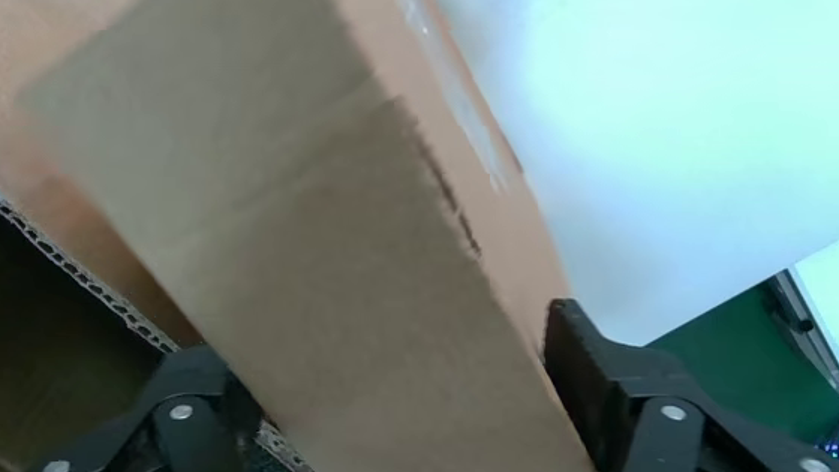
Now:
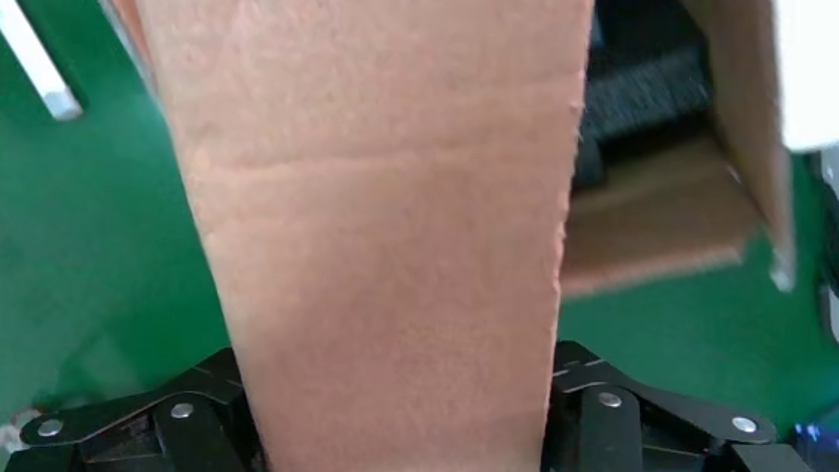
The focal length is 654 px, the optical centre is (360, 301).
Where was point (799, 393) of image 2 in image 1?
[799, 421]
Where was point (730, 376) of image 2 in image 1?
hidden
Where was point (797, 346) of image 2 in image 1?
[777, 378]
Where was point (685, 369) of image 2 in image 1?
hidden
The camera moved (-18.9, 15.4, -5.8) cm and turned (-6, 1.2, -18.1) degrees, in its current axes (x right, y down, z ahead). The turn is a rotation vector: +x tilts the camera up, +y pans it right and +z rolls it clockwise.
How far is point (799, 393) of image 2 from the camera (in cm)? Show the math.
Same point in image 1: (799, 421)
Lens distortion: small
Corrected for the turn = (799, 421) rotated by (6, -1.2, 18.1) degrees = (724, 474)
Parallax in y = 474 - 393 = 81 px
Pixels from centre = 474 - 301 = 173 px
Depth = (focal length * move down - pixels from centre * move ahead) / parallax = (654 * 15.4 - 173 * (-5.8)) / 81 = (10071.6 - (-1003.4)) / 81 = 11075 / 81 = 136.7 cm
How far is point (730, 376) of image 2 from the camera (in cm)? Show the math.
Same point in image 1: hidden, so can't triangulate
Depth ≈ 135.5 cm
